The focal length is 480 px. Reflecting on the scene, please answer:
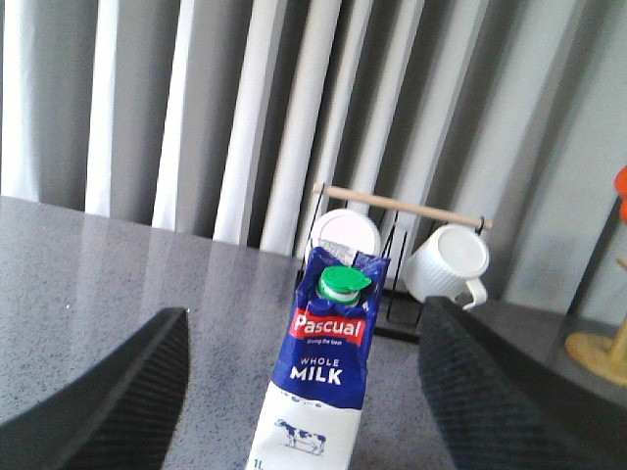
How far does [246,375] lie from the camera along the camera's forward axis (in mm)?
516

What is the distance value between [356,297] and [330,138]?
0.46 metres

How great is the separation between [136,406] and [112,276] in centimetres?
61.2

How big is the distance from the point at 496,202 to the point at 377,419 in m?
0.43

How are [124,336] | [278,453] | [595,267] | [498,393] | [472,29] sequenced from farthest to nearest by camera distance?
1. [595,267]
2. [472,29]
3. [124,336]
4. [278,453]
5. [498,393]

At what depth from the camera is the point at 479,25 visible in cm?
70.3

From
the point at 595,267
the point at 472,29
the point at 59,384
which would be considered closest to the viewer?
the point at 59,384

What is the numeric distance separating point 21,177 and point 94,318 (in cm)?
38.3

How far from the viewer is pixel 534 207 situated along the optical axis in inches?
32.17

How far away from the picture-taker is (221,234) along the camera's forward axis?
0.82 meters

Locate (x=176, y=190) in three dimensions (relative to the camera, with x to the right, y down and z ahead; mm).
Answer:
(-226, -38, 792)

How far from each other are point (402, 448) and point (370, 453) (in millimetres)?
35

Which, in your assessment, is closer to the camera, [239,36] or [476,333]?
[476,333]

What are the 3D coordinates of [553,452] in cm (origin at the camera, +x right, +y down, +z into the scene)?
(3.3, 3.3, 6.6)

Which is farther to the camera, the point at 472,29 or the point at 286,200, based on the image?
the point at 286,200

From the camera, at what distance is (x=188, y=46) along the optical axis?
0.72m

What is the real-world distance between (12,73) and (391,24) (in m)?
0.58

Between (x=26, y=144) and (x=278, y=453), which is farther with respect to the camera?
(x=26, y=144)

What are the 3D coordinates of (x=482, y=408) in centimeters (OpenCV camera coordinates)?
(3.0, 3.4, 8.5)

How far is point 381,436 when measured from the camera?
478 mm

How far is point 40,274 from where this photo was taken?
0.61 meters

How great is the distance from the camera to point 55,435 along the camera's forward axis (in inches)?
2.64

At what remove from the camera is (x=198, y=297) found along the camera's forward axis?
25.24 inches
